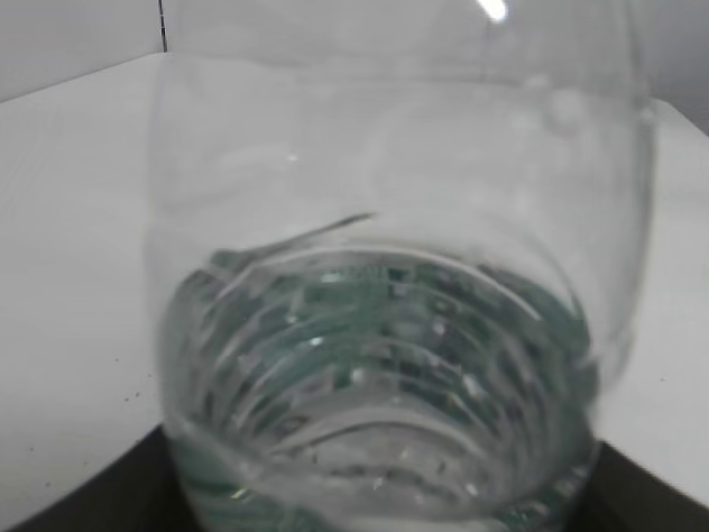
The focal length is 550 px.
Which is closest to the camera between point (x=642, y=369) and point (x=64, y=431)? point (x=64, y=431)
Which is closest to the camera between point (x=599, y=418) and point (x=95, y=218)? point (x=599, y=418)
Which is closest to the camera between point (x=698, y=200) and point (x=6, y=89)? point (x=698, y=200)
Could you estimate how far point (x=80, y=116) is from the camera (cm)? 43.8 cm
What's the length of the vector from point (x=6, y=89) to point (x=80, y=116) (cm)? 7.9 cm
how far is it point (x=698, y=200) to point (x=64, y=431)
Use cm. 38.4 cm
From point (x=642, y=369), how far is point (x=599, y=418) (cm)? 3.6 cm
